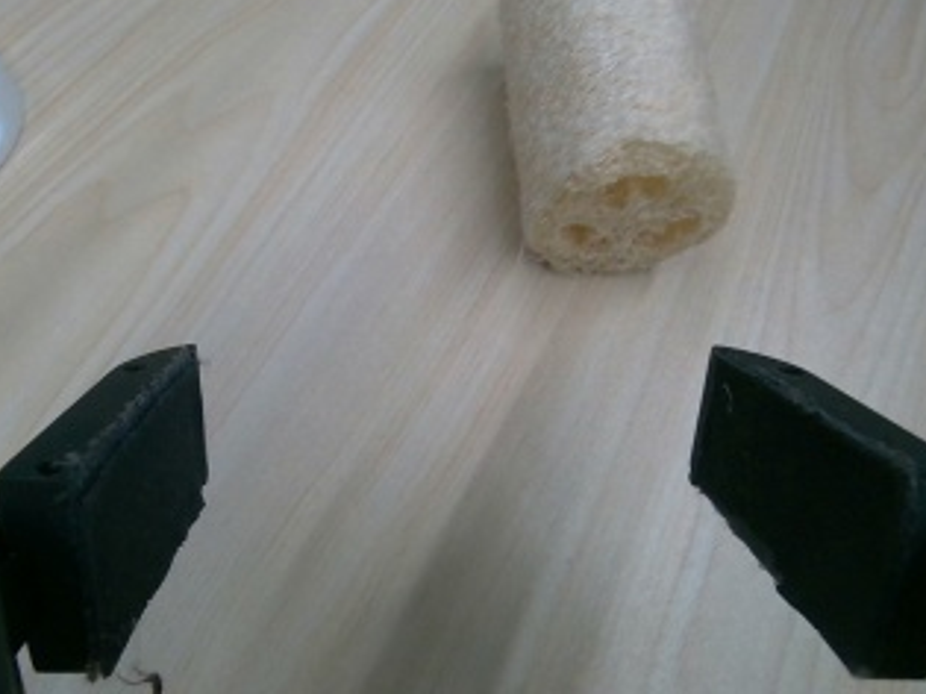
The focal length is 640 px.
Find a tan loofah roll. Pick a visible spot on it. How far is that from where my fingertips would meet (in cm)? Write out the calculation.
Where the fingertips would meet: pixel (448, 383), depth ~ 11.4 cm
Tan loofah roll: pixel (621, 154), depth ~ 13.0 cm
Forward = object depth - fingertip depth = 13.0 - 11.4 = 1.6 cm
Right of the fingertips ~ 3.7 cm
Down from the fingertips ~ -4.6 cm
Straight-line distance = sqrt(forward**2 + right**2 + down**2) = sqrt(1.6**2 + 3.7**2 + (-4.6)**2) = 6.1 cm
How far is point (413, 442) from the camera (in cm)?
14.7
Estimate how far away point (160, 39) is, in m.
0.20
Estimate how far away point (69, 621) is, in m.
0.07
